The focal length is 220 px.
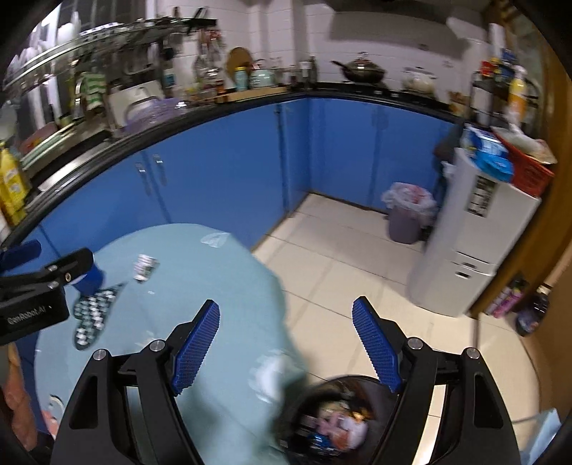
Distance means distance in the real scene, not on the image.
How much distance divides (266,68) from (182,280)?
1576 mm

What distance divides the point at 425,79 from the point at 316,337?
1593 mm

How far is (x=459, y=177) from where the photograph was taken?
532mm

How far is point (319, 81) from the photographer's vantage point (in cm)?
148.5

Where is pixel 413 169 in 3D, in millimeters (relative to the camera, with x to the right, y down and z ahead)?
(777, -445, 1122)

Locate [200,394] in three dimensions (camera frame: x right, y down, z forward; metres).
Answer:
(-0.101, 0.178, 0.199)

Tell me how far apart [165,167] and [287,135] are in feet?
2.403

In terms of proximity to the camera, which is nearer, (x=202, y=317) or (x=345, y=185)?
(x=202, y=317)

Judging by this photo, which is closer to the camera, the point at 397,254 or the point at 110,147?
the point at 110,147

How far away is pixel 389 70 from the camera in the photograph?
3.745 ft

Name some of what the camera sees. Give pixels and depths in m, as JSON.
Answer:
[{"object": "full bin", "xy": [336, 421], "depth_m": 0.416}]

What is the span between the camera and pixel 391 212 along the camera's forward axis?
1204 mm

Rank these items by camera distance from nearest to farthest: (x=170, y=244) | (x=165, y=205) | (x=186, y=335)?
(x=186, y=335) < (x=170, y=244) < (x=165, y=205)

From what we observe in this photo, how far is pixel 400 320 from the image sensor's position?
2.824 feet

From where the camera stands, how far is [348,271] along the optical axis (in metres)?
1.102

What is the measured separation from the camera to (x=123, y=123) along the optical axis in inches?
27.34

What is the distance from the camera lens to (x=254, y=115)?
2.800ft

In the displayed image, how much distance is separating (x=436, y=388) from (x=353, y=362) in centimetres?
40.0
